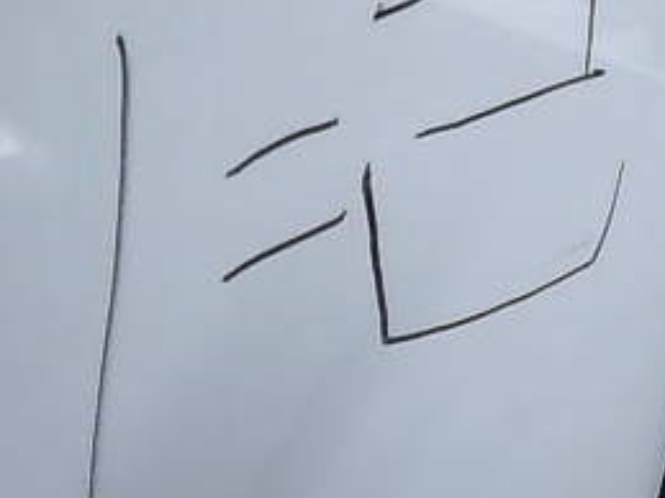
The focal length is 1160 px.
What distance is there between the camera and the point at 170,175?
0.821 ft

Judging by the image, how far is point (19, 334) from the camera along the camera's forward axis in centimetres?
24.3

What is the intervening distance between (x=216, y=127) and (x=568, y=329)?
189 millimetres

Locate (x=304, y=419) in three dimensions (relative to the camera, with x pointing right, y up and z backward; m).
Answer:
(-0.008, -0.046, -0.319)

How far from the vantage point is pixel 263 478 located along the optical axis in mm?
319

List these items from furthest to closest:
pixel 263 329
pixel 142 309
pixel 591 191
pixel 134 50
pixel 591 191 > pixel 263 329 > pixel 142 309 > pixel 134 50

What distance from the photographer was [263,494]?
0.322 m

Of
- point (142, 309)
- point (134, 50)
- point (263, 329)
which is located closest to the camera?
point (134, 50)

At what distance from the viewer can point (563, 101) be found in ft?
1.105

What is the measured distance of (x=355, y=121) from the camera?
28.0cm

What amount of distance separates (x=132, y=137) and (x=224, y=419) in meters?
0.089

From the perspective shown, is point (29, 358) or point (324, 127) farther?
point (324, 127)

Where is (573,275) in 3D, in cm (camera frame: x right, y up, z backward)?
(8.0, -0.9, -38.5)

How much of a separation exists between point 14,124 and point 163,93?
3.2 centimetres

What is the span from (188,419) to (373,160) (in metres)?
0.078

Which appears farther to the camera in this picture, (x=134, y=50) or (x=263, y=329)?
(x=263, y=329)

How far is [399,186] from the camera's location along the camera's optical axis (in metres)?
0.303

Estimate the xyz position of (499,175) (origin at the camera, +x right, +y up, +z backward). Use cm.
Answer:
(4.8, 2.1, -33.1)

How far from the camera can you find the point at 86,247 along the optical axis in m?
0.244

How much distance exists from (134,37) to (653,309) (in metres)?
0.273

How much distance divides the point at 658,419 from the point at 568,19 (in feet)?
0.744

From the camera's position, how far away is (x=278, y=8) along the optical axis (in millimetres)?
249

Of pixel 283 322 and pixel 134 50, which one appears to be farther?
pixel 283 322
